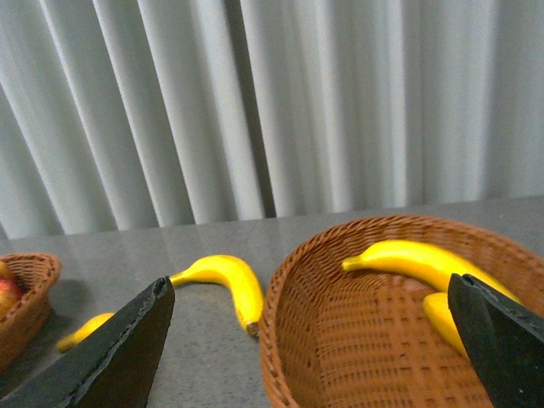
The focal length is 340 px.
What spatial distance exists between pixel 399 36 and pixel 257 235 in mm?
393

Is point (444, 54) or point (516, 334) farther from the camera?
point (444, 54)

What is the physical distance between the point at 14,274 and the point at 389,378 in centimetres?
53.9

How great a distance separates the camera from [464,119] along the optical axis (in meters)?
0.567

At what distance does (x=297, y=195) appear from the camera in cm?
67.4

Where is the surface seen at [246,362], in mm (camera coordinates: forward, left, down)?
(332, 26, 152)

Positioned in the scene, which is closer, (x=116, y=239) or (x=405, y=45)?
(x=405, y=45)

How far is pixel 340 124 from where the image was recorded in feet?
1.928

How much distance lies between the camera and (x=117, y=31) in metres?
0.574

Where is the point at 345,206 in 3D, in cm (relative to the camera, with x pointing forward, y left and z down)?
(65.4, -14.0, -0.2)

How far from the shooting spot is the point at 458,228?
1.259 feet

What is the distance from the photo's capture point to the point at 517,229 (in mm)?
495

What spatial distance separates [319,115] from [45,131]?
1.797 ft

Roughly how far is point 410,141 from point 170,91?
1.422ft

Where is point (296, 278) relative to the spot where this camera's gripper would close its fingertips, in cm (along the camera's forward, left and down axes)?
(26.7, -1.8, 5.4)

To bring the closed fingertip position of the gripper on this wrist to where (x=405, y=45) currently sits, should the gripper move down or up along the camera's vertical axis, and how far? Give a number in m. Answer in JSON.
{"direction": "up", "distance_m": 0.276}

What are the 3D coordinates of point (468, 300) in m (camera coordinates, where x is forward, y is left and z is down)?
(0.090, -0.053, 0.025)

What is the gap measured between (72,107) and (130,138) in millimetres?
138

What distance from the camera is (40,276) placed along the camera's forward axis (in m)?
0.484

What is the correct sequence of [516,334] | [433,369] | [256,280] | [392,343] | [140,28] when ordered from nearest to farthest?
[516,334], [433,369], [392,343], [256,280], [140,28]

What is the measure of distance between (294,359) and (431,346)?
0.127 m

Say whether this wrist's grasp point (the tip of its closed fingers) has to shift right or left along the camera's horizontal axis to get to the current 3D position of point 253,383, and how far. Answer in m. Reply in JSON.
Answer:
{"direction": "left", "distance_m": 0.025}

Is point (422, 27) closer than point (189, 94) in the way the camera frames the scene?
Yes

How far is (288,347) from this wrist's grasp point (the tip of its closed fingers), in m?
0.208

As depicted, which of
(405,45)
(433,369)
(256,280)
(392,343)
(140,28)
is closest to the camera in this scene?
(433,369)

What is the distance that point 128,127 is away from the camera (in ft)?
2.217

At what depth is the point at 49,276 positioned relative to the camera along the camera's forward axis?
1.435 ft
